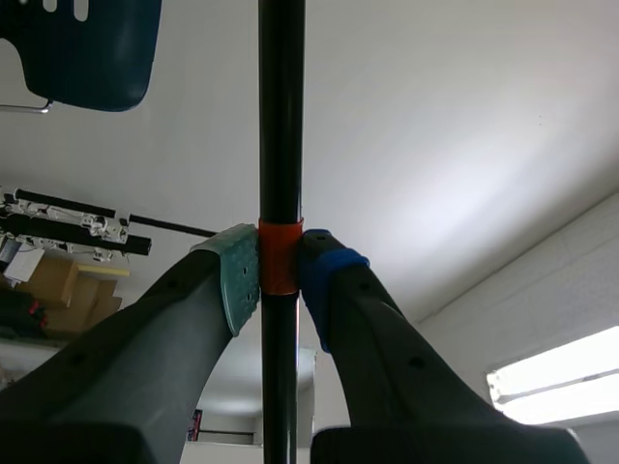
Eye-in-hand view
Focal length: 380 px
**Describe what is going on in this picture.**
Two dark gripper fingers, one with a grey-green tip and one with a blue band, close around a black pole at an orange-red band. Behind them is a plain pale surface, with part of a dark blue chair-like piece at the upper left. Bright lights show at the lower right, and mechanical parts and brown boxes are at the left.

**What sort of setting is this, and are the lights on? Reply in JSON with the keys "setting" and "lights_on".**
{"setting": "indoor room", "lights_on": true}

**I need to know which is nearer the camera, the rod at (281, 127) or pixel (201, 72).**
rod at (281, 127)

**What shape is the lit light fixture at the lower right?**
It is a long, narrow rectangle.

